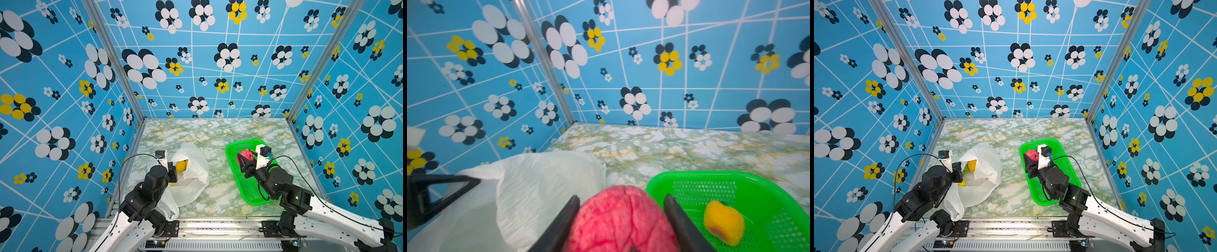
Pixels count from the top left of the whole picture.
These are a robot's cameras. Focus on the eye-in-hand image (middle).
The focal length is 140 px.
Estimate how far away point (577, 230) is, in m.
0.066
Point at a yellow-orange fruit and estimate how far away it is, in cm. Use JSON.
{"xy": [723, 223], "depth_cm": 27.3}
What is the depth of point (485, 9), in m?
0.556
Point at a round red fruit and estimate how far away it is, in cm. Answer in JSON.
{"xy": [623, 223], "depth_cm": 6.5}
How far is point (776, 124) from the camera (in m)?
0.497
